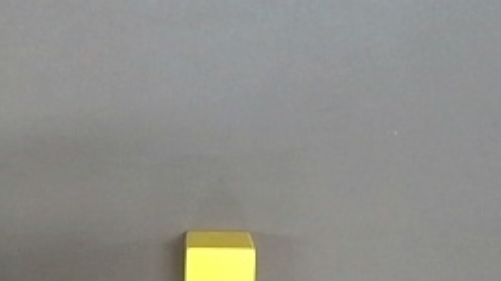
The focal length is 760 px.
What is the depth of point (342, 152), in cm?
57.0
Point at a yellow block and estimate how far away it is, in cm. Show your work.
Pixel: (221, 274)
Edge pixels: (185, 273), (254, 273)
Apparent size = 254 - 185 = 69 px
Real size ≈ 4.8 cm
Distance from the camera = focal length * real size / apparent size = 760 * 4.8 / 69 = 52.9 cm
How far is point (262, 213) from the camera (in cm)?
57.8
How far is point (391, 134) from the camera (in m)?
0.568
